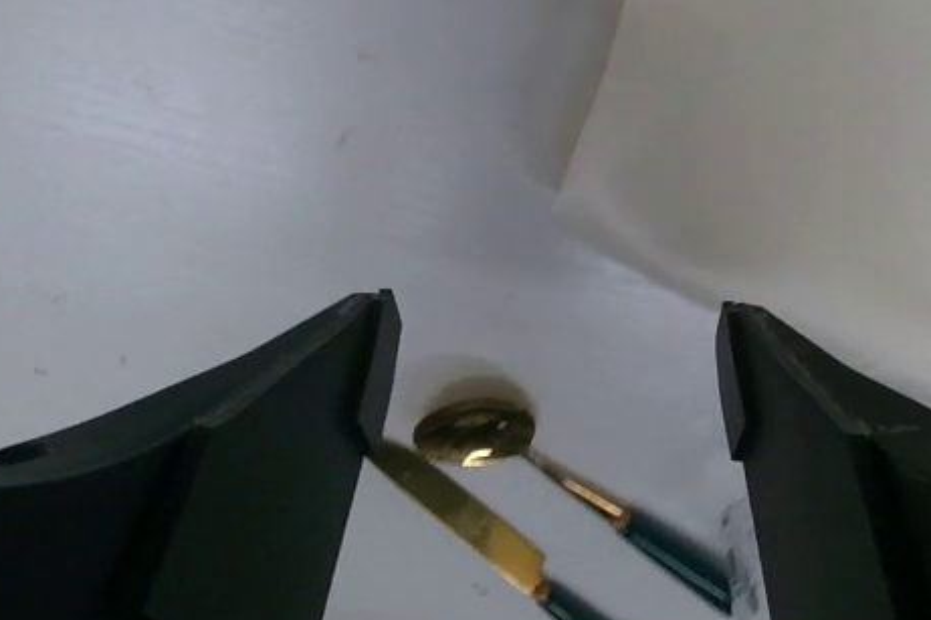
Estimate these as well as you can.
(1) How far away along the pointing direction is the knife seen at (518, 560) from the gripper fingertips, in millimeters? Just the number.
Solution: 20
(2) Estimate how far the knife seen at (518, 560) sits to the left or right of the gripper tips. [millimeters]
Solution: left 21
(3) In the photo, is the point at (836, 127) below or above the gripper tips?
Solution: above
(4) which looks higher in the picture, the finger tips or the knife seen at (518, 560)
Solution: the finger tips
